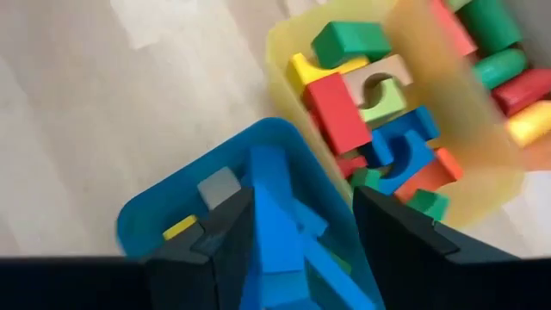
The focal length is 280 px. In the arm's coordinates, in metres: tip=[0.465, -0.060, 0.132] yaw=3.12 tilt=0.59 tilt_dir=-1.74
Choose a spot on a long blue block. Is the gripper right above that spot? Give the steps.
Long blue block: at (337, 279)
Going straight down, the gripper lands at: (279, 209)
Gap right in the picture ≈ 0.042 m
Gap up in the picture ≈ -0.047 m
Picture right, in the arm's axes = (cos(yaw), sin(yaw)) = (cos(3.12), sin(3.12)) = (-1.000, 0.022)
Picture up, in the arm's axes = (-sin(yaw), cos(yaw)) = (-0.022, -1.000)
Move = gap right · picture right + gap up · picture up = 0.042 · (-1.000, 0.022) + (-0.047) · (-0.022, -1.000) = (-0.041, 0.048) m
Goal = tip + move = (0.465, -0.060) + (-0.041, 0.048) = (0.424, -0.012) m
Length of the move = √((-0.041)² + 0.048²) = 0.063 m
Lined up (within 0.02 m)? 0.063 ≥ 0.02, so no
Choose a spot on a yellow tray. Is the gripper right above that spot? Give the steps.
Yellow tray: at (444, 87)
Going straight down, the gripper lands at: (279, 209)
Gap right in the picture ≈ 0.133 m
Gap up in the picture ≈ 0.097 m
Picture right, in the arm's axes = (cos(yaw), sin(yaw)) = (cos(3.12), sin(3.12)) = (-1.000, 0.022)
Picture up, in the arm's axes = (-sin(yaw), cos(yaw)) = (-0.022, -1.000)
Move = gap right · picture right + gap up · picture up = 0.133 · (-1.000, 0.022) + 0.097 · (-0.022, -1.000) = (-0.135, -0.094) m
Goal = tip + move = (0.465, -0.060) + (-0.135, -0.094) = (0.330, -0.154) m
Length of the move = √((-0.135)² + (-0.094)²) = 0.165 m
Lined up (within 0.02 m)? 0.165 ≥ 0.02, so no
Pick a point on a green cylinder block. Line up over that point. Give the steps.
Green cylinder block: at (498, 68)
Going straight down, the gripper lands at: (279, 209)
Gap right in the picture ≈ 0.203 m
Gap up in the picture ≈ 0.127 m
Picture right, in the arm's axes = (cos(yaw), sin(yaw)) = (cos(3.12), sin(3.12)) = (-1.000, 0.022)
Picture up, in the arm's axes = (-sin(yaw), cos(yaw)) = (-0.022, -1.000)
Move = gap right · picture right + gap up · picture up = 0.203 · (-1.000, 0.022) + 0.127 · (-0.022, -1.000) = (-0.206, -0.123) m
Goal = tip + move = (0.465, -0.060) + (-0.206, -0.123) = (0.259, -0.183) m
Length of the move = √((-0.206)² + (-0.123)²) = 0.240 m
Lined up to begin with (within 0.02 m)? 0.240 ≥ 0.02, so no
